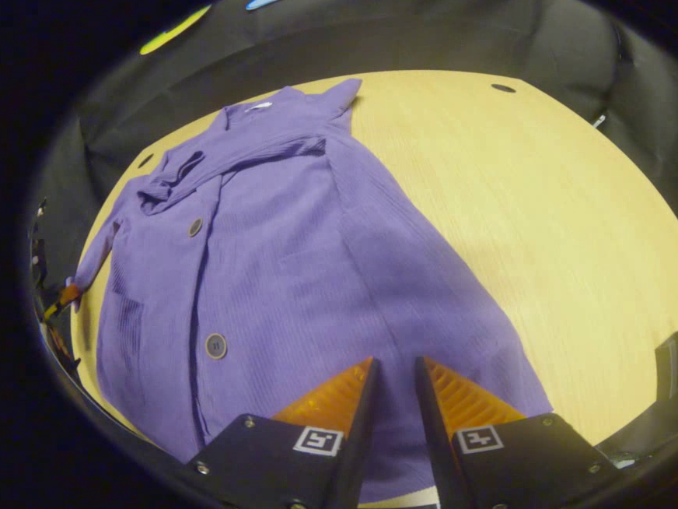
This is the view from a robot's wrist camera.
Under 30 cm from the camera, the pale wooden table at (562, 211)? Return a boolean. -> True
How far away from the viewer does the purple ribbed button-front garment at (267, 250) sit? Measure in cm. Digits only. -> 18.0
Which one is more in the foreground, point (268, 248) or point (494, 322)? -> point (494, 322)
How far off is point (263, 167) from the purple ribbed button-front garment at (267, 250)? Measure in cm. Digits only. -> 12.3
Quick check: how far is point (268, 248) from the pale wooden table at (562, 211)? Measure in cm. Digits only. -> 25.8
Point (263, 167) is further than point (224, 353) by how much? Measure in cm. Digits only. -> 10.2
